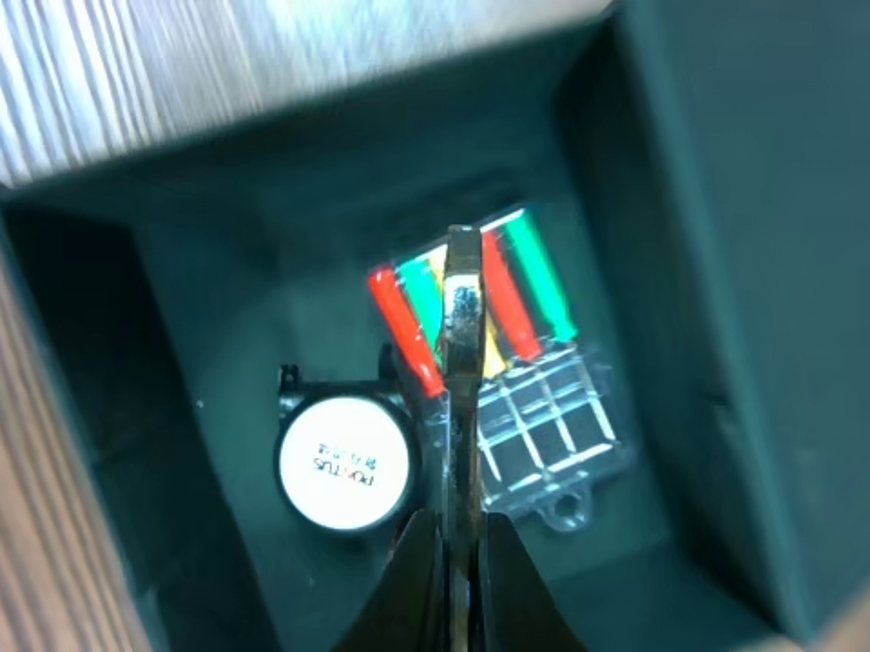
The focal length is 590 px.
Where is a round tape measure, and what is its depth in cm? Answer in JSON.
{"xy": [345, 451], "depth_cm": 19.9}
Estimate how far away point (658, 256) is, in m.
0.184
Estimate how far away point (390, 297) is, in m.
0.226
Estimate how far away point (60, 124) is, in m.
0.224
